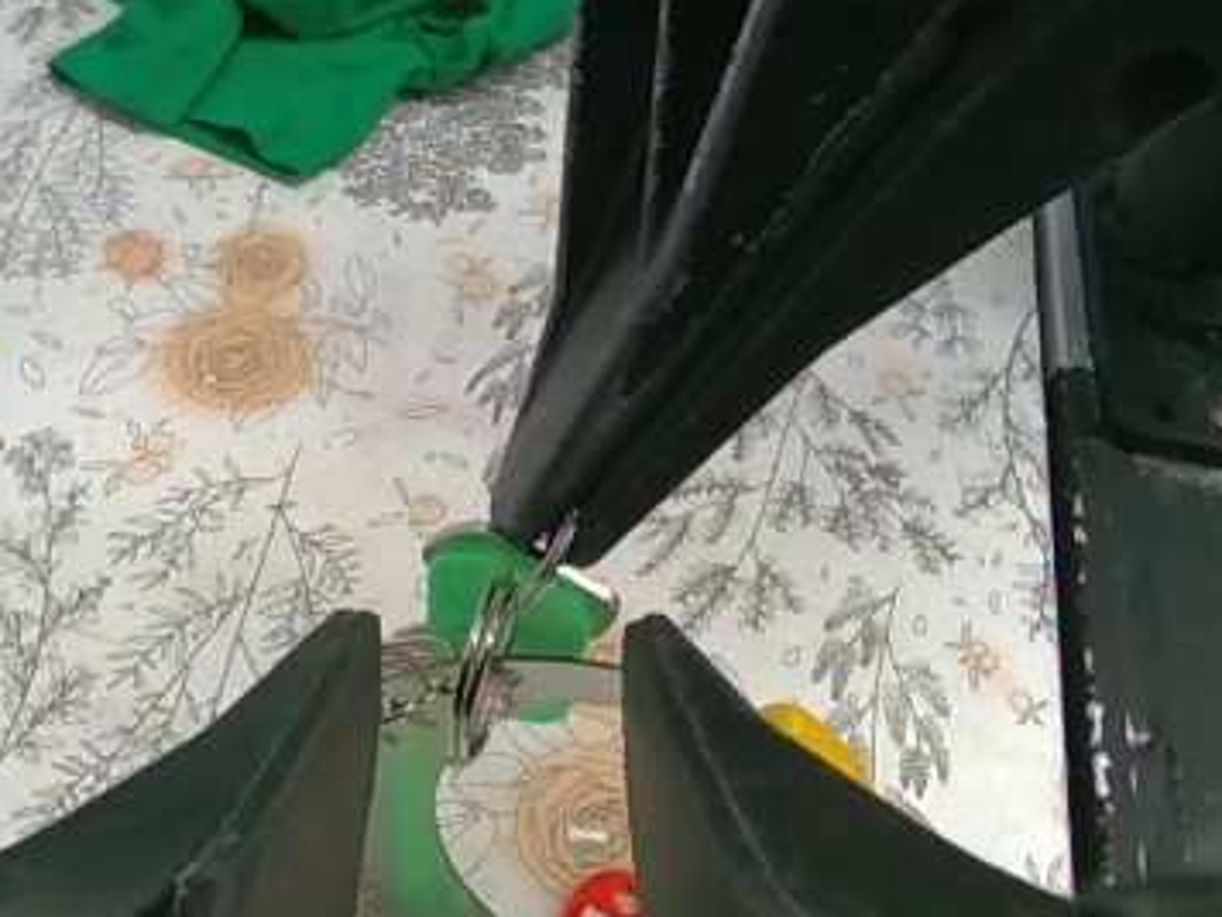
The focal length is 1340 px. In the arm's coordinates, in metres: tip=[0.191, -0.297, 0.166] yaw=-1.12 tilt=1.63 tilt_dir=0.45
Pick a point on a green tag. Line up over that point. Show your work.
Green tag: at (526, 606)
Where the gripper would land: (486, 693)
Error right in the image ≈ 0.004 m
Error up in the image ≈ 0.007 m
Image right, in the arm's axes = (cos(yaw), sin(yaw)) = (cos(-1.12), sin(-1.12)) = (0.436, -0.900)
Image up, in the arm's axes = (-sin(yaw), cos(yaw)) = (0.900, 0.436)
Move = error right × image right + error up × image up = 0.004 × (0.436, -0.900) + 0.007 × (0.900, 0.436) = (0.008, -0.001) m
New position = tip + move = (0.191, -0.297) + (0.008, -0.001) = (0.199, -0.298) m
Length of the move = √(0.008² + (-0.001)²) = 0.008 m
Lined up before moving (within 0.02 m)? 0.008 < 0.02, so yes
